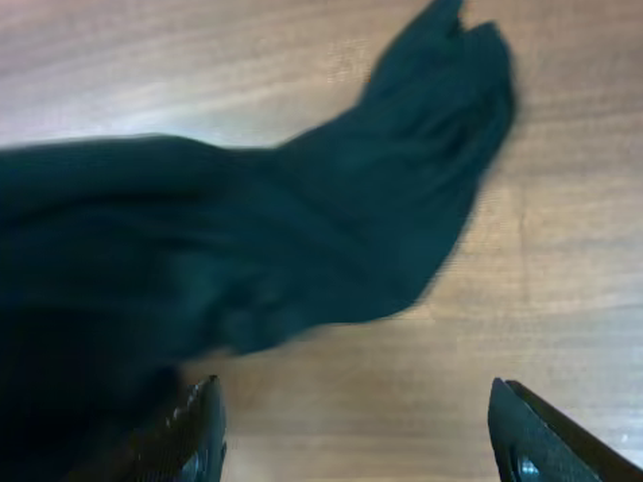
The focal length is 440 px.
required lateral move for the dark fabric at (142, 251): left
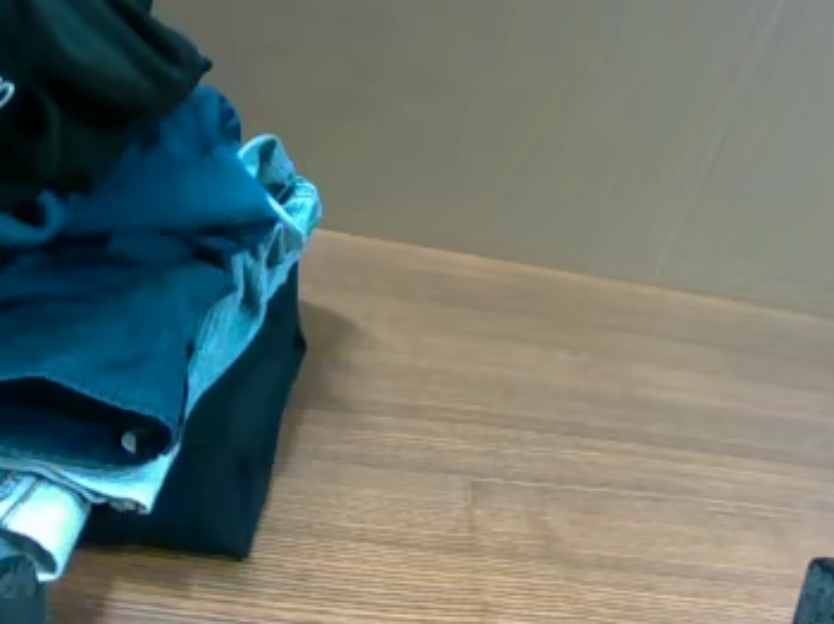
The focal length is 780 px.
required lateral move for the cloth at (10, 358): left
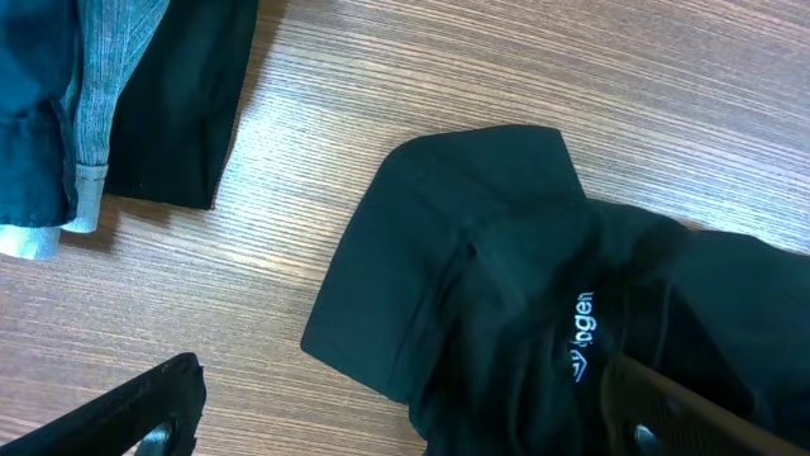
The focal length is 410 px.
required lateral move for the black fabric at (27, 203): left
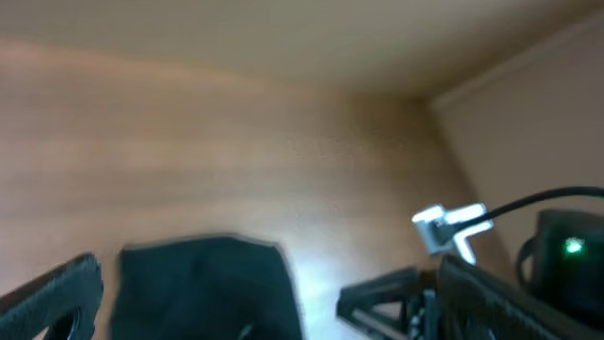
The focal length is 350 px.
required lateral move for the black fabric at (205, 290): left
